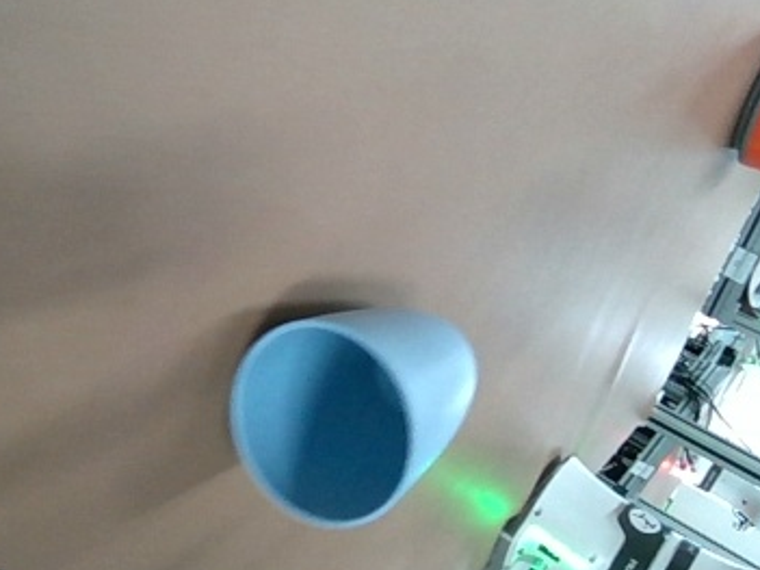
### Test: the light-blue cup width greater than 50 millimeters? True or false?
true

